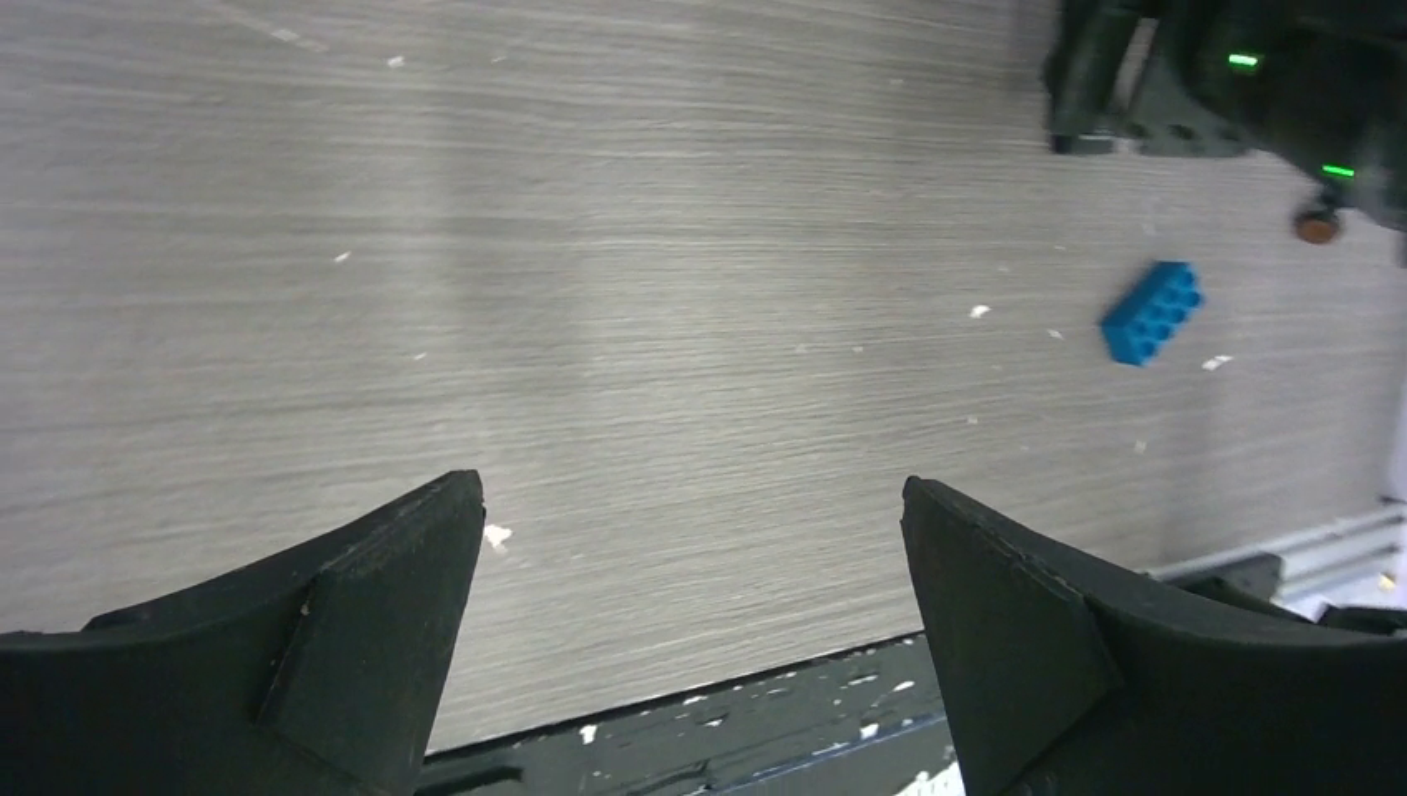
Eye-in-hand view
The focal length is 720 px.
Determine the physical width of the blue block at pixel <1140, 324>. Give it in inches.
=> 1.4 inches
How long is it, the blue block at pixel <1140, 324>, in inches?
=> 2.8 inches
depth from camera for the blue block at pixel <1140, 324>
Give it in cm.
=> 43.1 centimetres
